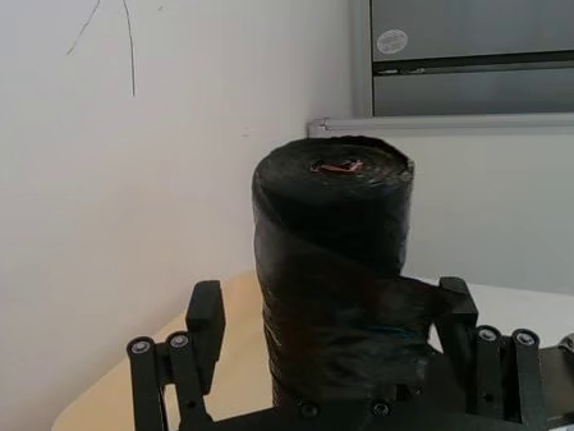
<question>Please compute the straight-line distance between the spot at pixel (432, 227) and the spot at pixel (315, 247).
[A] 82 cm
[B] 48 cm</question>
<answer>A</answer>
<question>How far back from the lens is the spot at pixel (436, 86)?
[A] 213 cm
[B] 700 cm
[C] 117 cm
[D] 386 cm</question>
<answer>C</answer>
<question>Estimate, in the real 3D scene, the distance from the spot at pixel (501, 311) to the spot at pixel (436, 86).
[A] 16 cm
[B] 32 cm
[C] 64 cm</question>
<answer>C</answer>
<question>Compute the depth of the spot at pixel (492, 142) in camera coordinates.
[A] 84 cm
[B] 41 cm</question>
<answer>A</answer>
